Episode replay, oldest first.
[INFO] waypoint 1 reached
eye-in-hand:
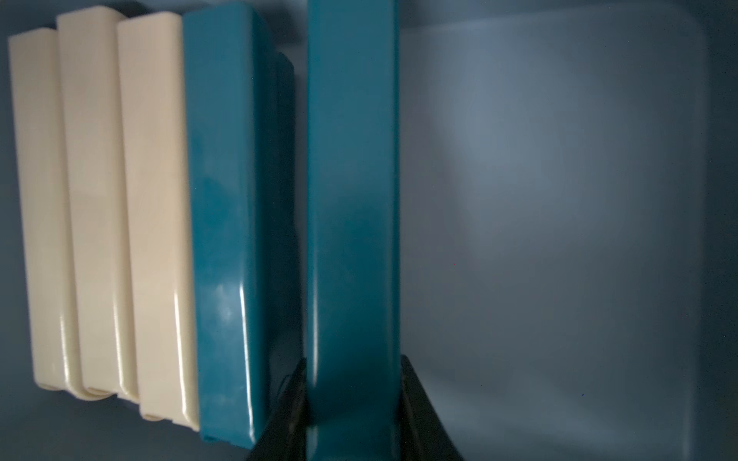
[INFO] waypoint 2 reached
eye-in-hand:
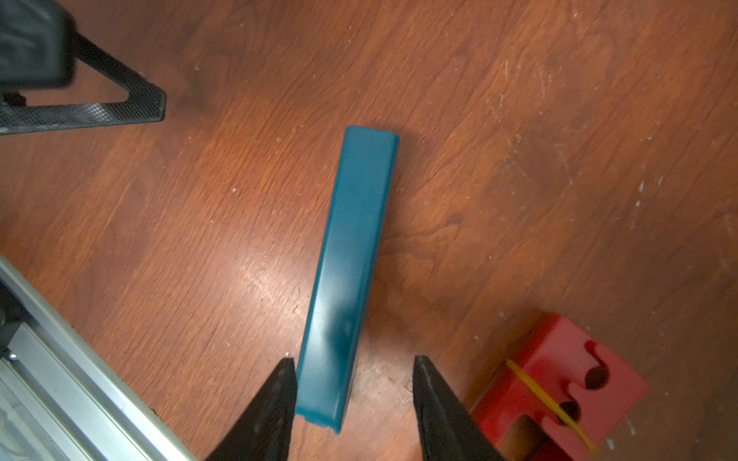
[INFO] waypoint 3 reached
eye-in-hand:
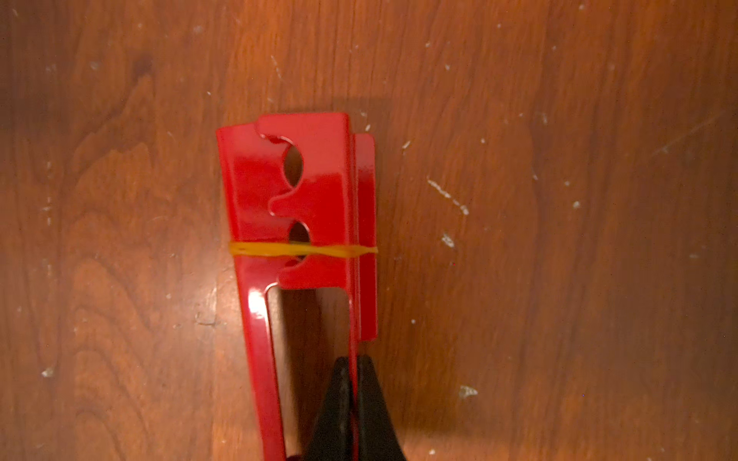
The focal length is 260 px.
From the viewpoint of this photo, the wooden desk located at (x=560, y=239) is 3.9 inches away.
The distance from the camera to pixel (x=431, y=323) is 4.0 inches.
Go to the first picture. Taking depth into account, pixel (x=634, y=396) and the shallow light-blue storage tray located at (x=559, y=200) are 2.8 inches apart.
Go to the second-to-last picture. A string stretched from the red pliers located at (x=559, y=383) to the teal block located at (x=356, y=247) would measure 4.4 inches.
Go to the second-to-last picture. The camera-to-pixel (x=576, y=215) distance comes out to 5.6 inches.
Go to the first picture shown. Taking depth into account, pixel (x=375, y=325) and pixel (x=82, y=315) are 4.6 inches apart.
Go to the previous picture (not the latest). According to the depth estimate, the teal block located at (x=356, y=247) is 4.9 inches from the camera.
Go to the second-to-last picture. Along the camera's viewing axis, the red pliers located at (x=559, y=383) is 4.8 inches out.
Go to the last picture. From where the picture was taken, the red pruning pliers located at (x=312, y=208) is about 3.1 inches away.
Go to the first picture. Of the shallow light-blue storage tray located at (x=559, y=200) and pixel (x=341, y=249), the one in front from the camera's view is pixel (x=341, y=249).
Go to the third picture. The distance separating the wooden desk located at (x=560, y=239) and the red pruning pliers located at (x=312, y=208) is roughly 3.7 inches.
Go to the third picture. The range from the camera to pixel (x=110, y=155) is 4.0 inches.
